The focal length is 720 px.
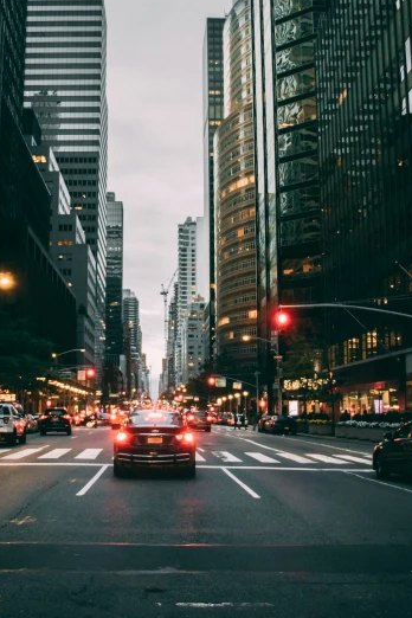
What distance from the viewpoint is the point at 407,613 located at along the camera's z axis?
19.8 feet

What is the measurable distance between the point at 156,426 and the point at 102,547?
28.6 ft

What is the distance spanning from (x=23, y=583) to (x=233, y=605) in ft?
6.78

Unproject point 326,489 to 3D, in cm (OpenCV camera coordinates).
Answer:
(247, 372, 1517)

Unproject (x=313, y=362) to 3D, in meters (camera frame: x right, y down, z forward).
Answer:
(8.80, 4.43, 60.41)

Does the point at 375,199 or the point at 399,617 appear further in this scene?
the point at 375,199

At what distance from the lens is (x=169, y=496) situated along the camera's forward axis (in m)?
13.9

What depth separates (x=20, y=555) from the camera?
8.10 meters

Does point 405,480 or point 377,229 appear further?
point 377,229

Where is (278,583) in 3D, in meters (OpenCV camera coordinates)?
(0.69, 2.63, 7.06)

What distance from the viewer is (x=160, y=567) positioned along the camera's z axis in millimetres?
7686

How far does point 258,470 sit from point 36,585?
13.1 meters

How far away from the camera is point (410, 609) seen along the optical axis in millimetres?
6177

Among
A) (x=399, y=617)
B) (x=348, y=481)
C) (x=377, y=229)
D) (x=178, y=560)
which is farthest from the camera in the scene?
(x=377, y=229)

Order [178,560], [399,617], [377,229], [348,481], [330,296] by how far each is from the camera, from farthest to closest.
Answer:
[330,296] > [377,229] > [348,481] > [178,560] > [399,617]

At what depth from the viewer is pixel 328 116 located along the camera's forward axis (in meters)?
68.7

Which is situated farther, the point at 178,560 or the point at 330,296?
the point at 330,296

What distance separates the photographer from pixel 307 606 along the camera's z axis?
20.4ft

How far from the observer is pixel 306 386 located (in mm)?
60511

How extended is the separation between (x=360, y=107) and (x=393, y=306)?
17.3 metres

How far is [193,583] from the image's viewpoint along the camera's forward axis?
7012 mm

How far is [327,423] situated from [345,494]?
39761 millimetres

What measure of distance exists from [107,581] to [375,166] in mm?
50161
